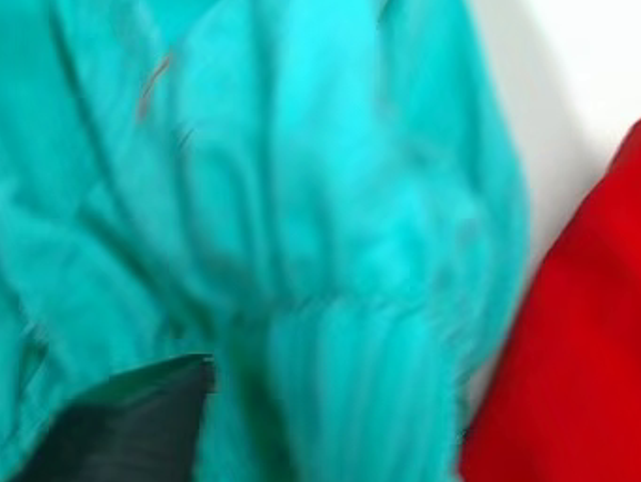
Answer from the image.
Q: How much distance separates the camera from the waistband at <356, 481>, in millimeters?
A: 97 millimeters
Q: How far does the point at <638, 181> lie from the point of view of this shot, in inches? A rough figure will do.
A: 7 inches
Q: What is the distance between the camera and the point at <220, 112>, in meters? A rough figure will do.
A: 0.11 meters
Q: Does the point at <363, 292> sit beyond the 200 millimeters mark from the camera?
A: no
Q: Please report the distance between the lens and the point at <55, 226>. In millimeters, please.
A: 109 millimeters
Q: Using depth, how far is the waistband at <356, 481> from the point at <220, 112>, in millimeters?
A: 55 millimeters
